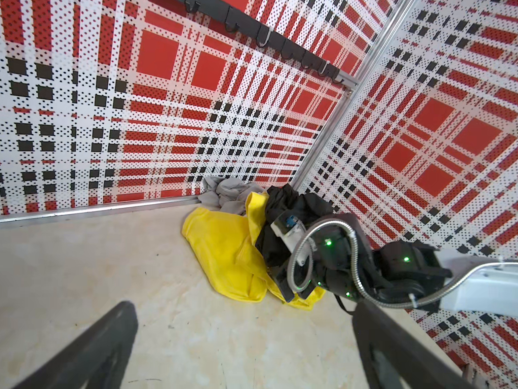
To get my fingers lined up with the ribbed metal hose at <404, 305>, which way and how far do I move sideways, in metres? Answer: 0.212 to the right
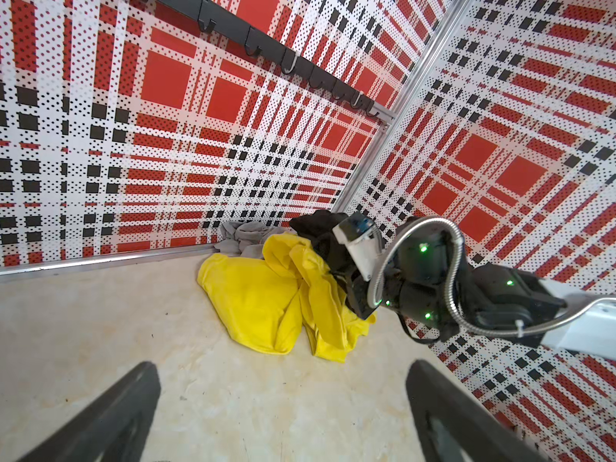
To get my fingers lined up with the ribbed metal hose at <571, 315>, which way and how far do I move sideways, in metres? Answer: 0.298 to the right
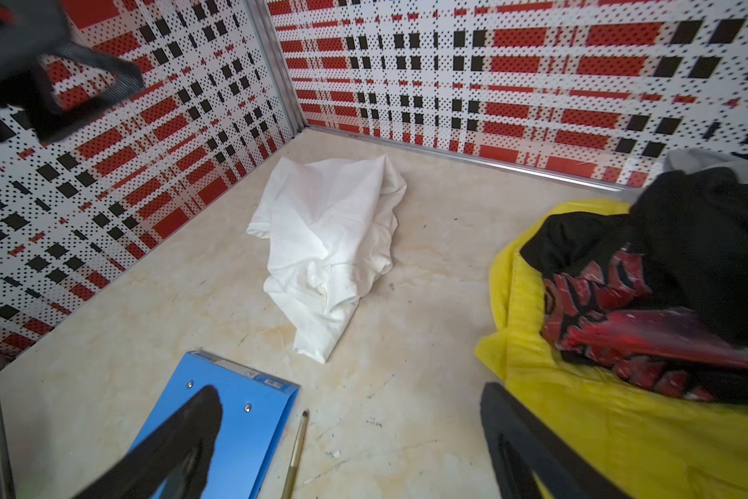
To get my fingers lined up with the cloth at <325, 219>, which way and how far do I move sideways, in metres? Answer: 0.032 to the left
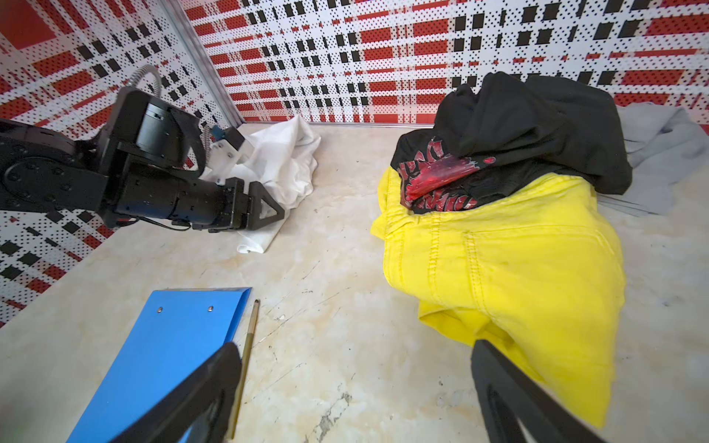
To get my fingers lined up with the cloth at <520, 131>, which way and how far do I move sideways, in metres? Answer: 0.151 to the right
